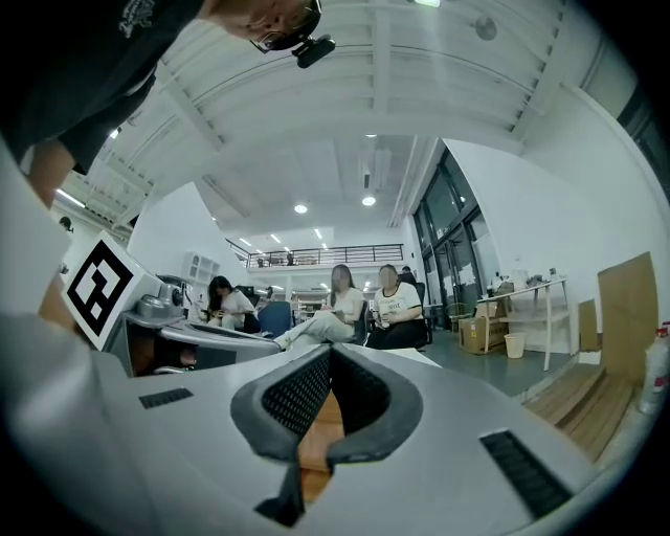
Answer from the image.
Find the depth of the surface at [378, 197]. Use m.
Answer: 5.956 metres
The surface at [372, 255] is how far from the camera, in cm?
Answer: 670.4 centimetres
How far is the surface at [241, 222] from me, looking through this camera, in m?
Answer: 7.285 metres
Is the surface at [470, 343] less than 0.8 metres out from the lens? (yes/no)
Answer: no
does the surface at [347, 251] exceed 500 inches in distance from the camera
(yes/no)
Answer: no
